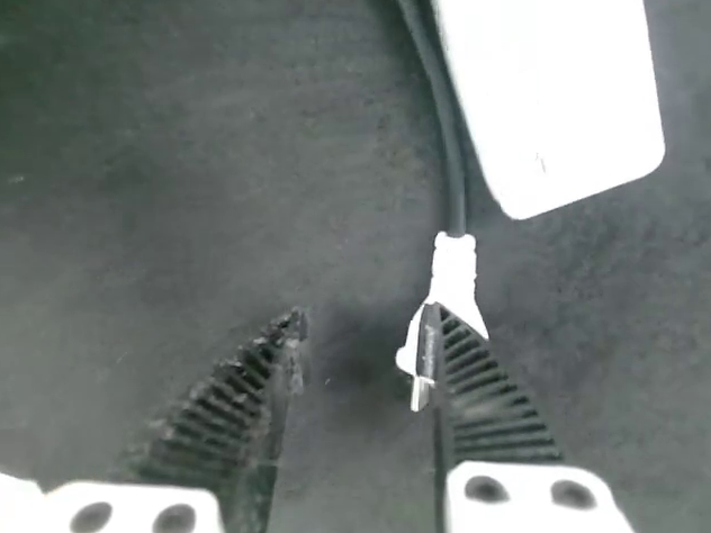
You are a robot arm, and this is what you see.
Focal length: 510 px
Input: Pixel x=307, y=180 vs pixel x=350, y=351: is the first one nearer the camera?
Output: Yep.
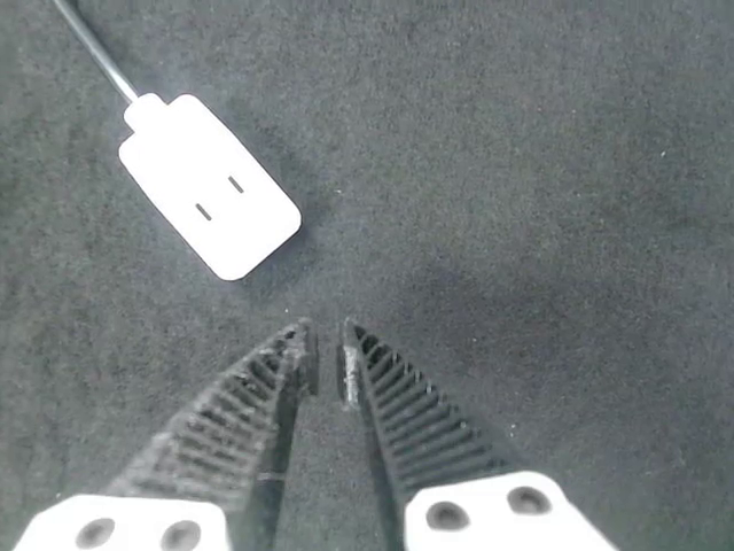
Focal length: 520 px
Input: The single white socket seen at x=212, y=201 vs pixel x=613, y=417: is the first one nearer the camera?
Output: Yep.
